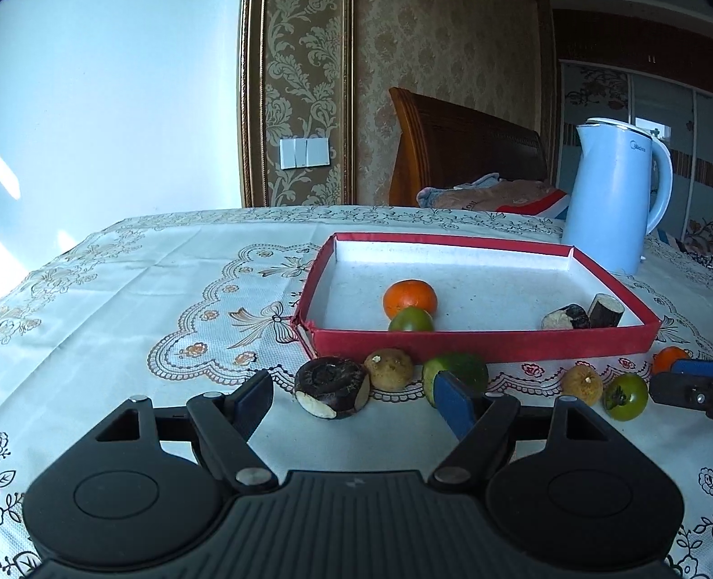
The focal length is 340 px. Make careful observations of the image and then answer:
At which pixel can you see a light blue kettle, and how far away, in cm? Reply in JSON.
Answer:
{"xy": [616, 193], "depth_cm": 38.1}

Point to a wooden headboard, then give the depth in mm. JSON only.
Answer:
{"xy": [461, 144], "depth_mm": 1443}

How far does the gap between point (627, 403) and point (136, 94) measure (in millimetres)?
1046

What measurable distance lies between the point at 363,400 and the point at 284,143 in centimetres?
89.5

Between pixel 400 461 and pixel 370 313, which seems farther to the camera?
pixel 370 313

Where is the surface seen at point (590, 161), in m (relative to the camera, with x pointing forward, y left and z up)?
(0.402, -0.358, 0.198)

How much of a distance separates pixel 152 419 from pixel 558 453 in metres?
0.103

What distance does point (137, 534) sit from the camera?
3.7 centimetres

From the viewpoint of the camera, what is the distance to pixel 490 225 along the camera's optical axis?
0.591 m

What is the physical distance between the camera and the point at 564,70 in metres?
2.596

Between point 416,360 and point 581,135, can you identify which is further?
point 581,135

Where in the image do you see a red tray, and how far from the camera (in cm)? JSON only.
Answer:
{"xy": [484, 345], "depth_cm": 22.2}

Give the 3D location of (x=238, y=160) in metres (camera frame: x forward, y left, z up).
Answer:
(0.844, 0.321, 0.354)

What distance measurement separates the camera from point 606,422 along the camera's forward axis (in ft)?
0.227

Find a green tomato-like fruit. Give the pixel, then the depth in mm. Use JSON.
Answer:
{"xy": [626, 396], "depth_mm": 159}

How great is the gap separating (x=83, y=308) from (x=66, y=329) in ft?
0.148

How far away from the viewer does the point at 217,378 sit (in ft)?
0.699

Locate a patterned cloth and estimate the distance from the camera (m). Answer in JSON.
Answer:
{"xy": [154, 289], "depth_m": 0.333}

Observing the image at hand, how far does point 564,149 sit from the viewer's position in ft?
9.745

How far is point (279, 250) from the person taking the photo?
44.7cm

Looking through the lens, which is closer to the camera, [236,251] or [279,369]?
[279,369]

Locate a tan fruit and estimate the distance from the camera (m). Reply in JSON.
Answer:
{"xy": [389, 368], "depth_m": 0.203}

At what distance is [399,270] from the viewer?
376 mm
